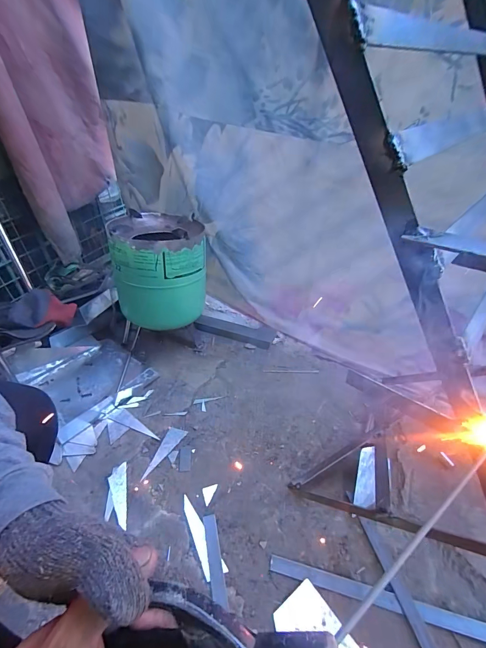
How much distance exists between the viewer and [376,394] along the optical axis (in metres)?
0.83

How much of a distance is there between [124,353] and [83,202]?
0.57 metres

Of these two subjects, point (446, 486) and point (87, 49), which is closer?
point (446, 486)

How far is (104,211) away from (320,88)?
0.91 meters

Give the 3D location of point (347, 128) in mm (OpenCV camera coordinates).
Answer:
(258, -472, 810)

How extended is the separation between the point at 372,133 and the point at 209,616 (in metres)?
0.32

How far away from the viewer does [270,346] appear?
1.00 metres

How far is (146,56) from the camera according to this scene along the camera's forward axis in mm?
861

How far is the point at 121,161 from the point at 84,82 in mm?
237

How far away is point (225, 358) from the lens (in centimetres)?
95.1

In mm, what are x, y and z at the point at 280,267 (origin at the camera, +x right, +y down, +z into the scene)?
(120, -169, 990)

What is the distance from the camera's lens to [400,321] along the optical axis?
2.872 feet

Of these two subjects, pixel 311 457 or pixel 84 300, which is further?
pixel 84 300

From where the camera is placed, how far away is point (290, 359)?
0.96 meters

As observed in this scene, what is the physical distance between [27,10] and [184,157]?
0.49 m

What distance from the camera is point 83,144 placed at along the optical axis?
107.7cm

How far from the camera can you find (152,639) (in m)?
0.18

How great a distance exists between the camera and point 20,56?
0.86 meters

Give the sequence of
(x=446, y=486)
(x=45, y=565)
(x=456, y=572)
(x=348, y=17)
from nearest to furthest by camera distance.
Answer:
(x=45, y=565), (x=348, y=17), (x=456, y=572), (x=446, y=486)

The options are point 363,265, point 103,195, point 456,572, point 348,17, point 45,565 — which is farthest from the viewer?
point 103,195

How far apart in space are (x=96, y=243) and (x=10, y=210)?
0.35m

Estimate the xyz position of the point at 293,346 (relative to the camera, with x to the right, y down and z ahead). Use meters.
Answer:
(0.165, 0.081, 0.997)

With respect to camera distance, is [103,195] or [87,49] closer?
[87,49]
